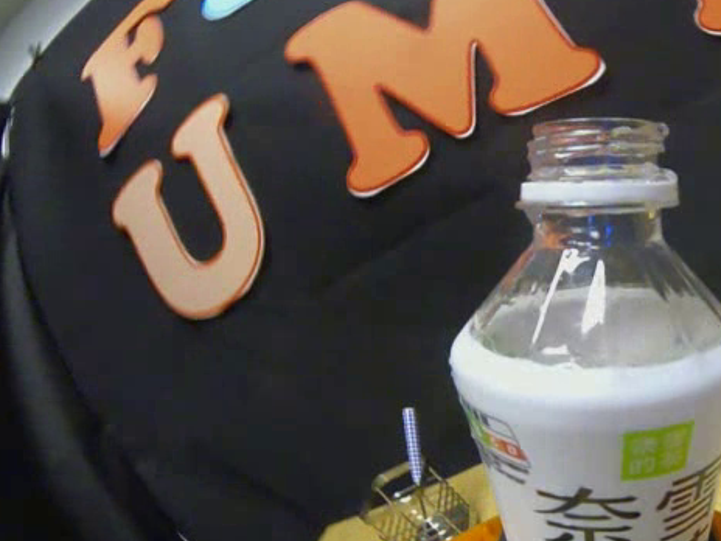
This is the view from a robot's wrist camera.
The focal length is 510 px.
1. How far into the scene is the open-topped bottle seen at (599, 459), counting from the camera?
about 7.1 cm
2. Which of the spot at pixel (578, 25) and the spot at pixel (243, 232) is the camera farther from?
the spot at pixel (243, 232)
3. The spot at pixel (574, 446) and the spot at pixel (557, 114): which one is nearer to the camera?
the spot at pixel (574, 446)
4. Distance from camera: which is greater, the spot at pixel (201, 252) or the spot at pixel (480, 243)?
the spot at pixel (201, 252)
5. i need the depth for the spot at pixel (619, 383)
about 6.8 cm
